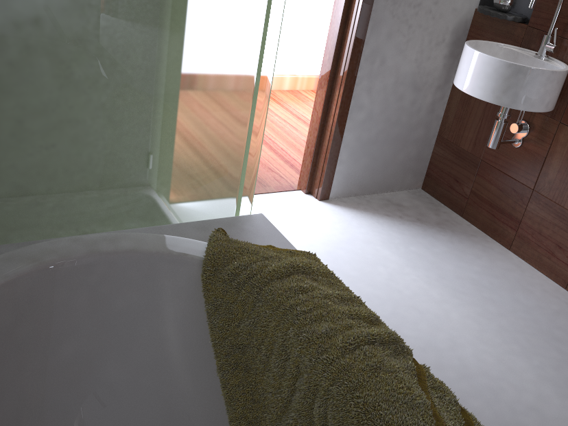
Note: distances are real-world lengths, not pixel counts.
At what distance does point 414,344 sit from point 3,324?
1.31 metres

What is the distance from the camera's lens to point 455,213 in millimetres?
3049

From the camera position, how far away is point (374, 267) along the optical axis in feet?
8.09

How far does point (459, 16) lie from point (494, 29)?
0.56 feet

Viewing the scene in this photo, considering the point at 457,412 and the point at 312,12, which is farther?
the point at 312,12

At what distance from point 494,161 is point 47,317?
214cm

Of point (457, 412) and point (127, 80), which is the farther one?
point (127, 80)

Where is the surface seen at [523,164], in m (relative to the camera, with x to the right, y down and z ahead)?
(1.06, -0.21, 2.67)

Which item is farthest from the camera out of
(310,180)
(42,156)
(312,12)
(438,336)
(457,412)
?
(312,12)

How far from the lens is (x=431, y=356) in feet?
6.66

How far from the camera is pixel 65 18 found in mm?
1252

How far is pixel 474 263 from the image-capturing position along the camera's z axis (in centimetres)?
263

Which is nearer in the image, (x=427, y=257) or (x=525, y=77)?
(x=525, y=77)

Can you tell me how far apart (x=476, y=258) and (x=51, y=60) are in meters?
2.00

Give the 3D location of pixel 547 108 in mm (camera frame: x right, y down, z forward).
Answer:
(1026, -408, 2332)

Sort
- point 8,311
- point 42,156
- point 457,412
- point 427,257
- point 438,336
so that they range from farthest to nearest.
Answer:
point 427,257 → point 438,336 → point 42,156 → point 8,311 → point 457,412

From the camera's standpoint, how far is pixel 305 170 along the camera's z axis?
2929 millimetres

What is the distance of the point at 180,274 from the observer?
1.45 metres

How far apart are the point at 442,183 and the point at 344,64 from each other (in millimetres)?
887

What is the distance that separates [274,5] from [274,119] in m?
2.35

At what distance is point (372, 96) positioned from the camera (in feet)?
9.05

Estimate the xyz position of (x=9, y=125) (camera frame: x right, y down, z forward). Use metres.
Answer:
(-0.58, -0.18, 1.30)

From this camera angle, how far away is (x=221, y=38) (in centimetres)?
144
